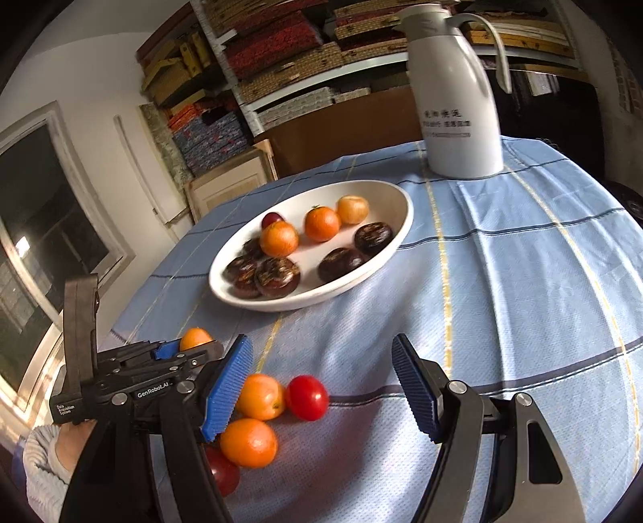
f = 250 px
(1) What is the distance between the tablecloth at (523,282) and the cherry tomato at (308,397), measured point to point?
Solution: Around 19.1cm.
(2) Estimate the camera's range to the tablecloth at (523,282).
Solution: Roughly 15.8cm from the viewpoint.
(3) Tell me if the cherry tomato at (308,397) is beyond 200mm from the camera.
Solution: no
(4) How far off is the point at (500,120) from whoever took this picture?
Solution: The camera is 74.0cm from the point at (500,120).
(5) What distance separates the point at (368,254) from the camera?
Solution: The point at (368,254) sits about 23.5cm away.
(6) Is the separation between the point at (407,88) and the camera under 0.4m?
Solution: no
